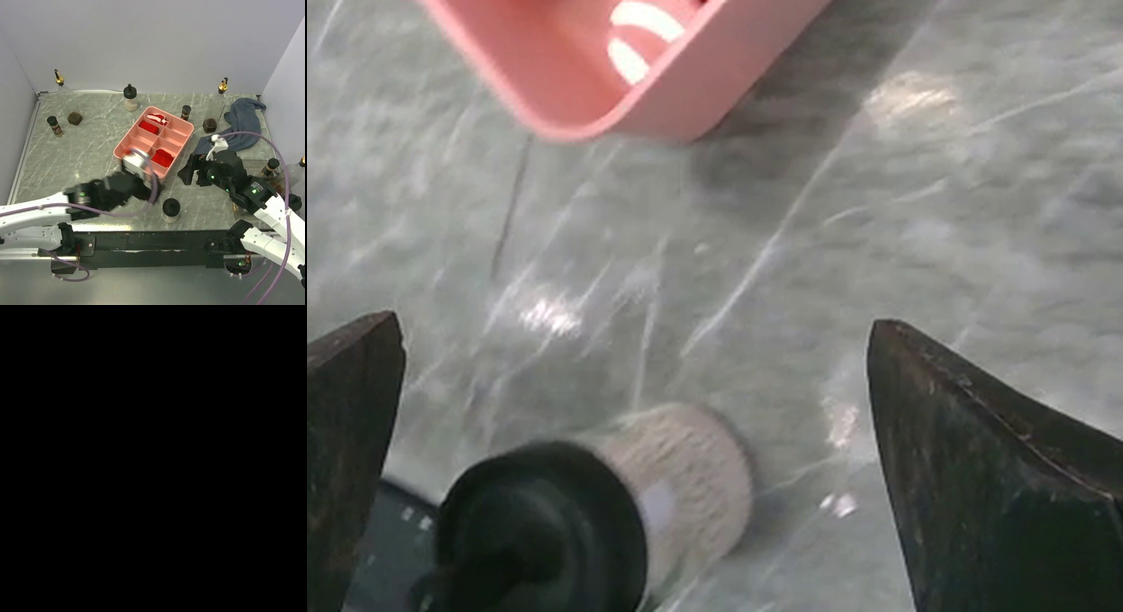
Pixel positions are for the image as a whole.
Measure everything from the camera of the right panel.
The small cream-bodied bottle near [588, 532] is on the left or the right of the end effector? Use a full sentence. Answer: With the gripper as reference, the small cream-bodied bottle near [588, 532] sits to the left.
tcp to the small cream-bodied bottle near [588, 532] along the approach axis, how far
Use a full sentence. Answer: In the pointing direction, the distance still to close between the jaws and the small cream-bodied bottle near [588, 532] is 0.8 cm.
